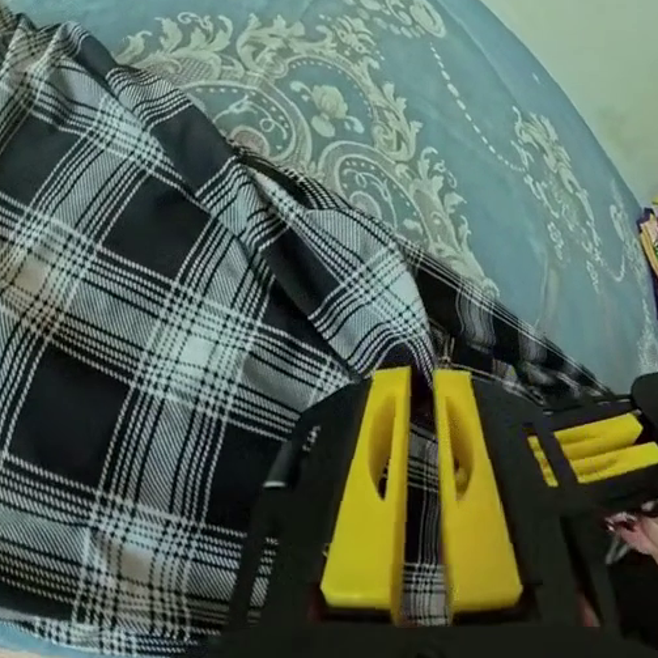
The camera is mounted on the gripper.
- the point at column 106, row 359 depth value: 18.6 centimetres.
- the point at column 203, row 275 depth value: 22.8 centimetres.
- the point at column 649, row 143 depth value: 92.6 centimetres.
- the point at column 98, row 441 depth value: 16.7 centimetres.
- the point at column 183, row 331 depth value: 21.3 centimetres.
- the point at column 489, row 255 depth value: 42.8 centimetres.
